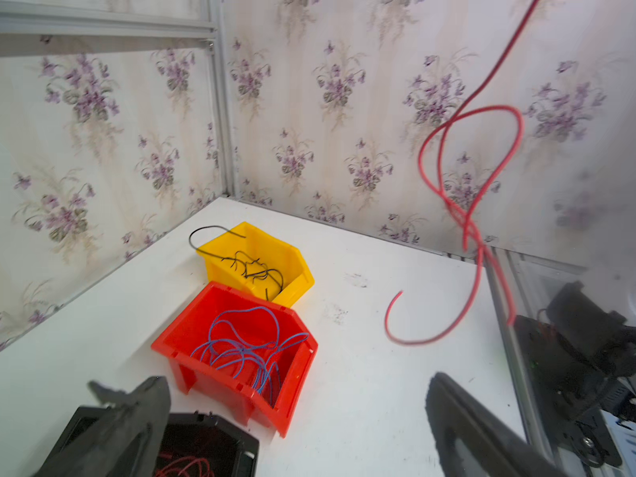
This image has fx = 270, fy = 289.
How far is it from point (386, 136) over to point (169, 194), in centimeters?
My estimate is 55.3 cm.
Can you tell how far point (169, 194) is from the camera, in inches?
25.3 in or so.
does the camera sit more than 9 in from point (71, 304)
yes
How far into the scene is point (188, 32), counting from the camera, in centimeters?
55.2 cm, roughly.
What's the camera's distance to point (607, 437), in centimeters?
I'd estimate 36.0 cm.
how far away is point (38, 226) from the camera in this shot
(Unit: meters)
I'd say 0.401 m.
